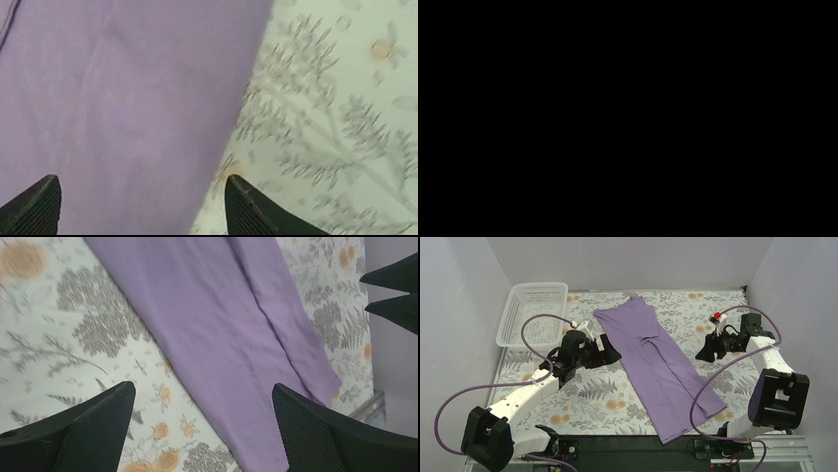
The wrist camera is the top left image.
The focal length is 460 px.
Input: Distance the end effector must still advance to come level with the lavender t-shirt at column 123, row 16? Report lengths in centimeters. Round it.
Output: Roughly 14 cm
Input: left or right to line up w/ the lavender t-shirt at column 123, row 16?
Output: Left
